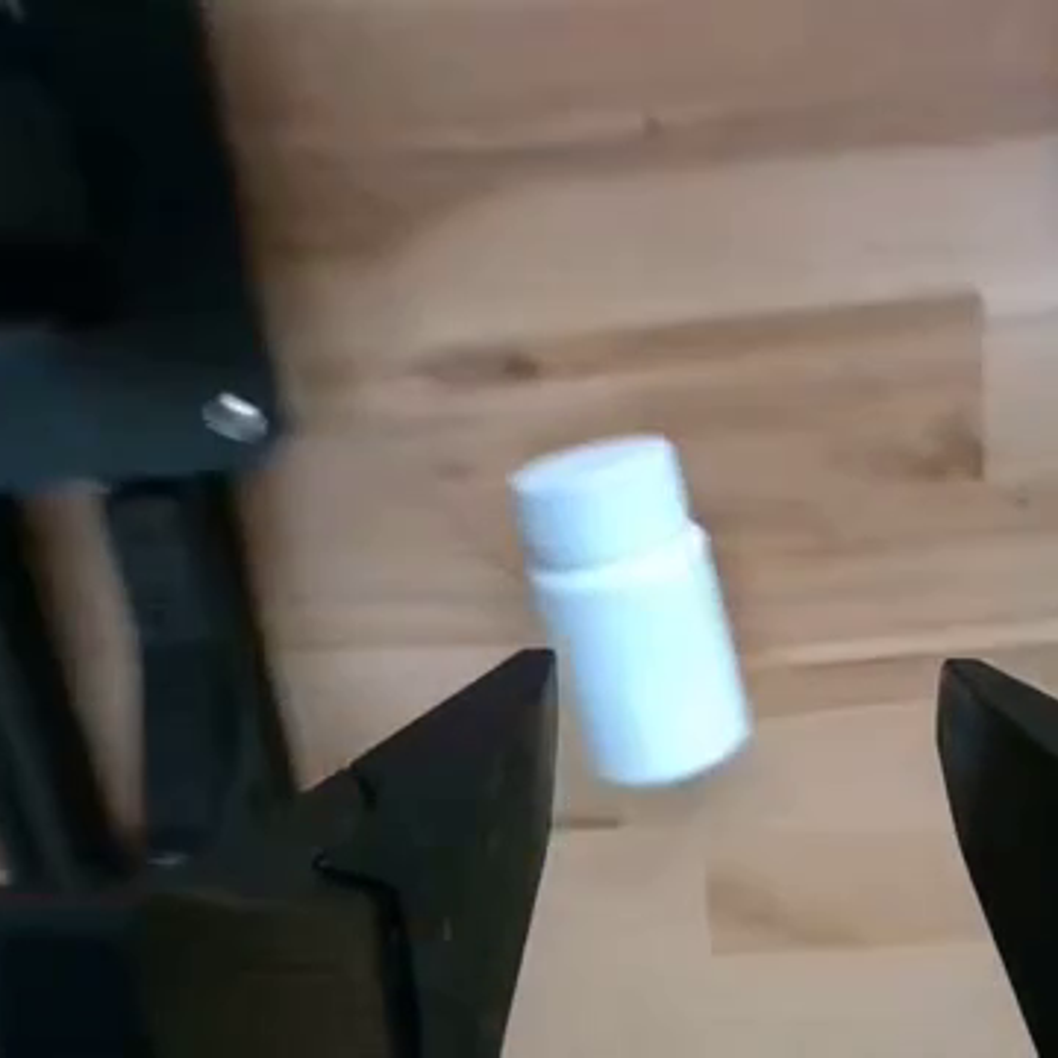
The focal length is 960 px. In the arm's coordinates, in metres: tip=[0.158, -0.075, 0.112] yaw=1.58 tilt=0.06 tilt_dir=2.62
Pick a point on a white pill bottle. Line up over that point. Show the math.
White pill bottle: at (621, 571)
Spot straight below the gripper: (699, 463)
Offset right in the picture ≈ -0.018 m
Offset up in the picture ≈ -0.015 m
Picture right, in the arm's axes = (cos(yaw), sin(yaw)) = (cos(1.58), sin(1.58)) = (-0.009, 1.000)
Picture up, in the arm's axes = (-sin(yaw), cos(yaw)) = (-1.000, -0.009)
Move = offset right * picture right + offset up * picture up = -0.018 * (-0.009, 1.000) + (-0.015) * (-1.000, -0.009) = (0.015, -0.018) m
Goal = tip + move = (0.158, -0.075) + (0.015, -0.018) = (0.173, -0.093) m
Length of the move = sqrt(0.015^2 + (-0.018)^2) = 0.023 m
Lined up before the move (within 0.02 m)? 0.023 >= 0.02, so no
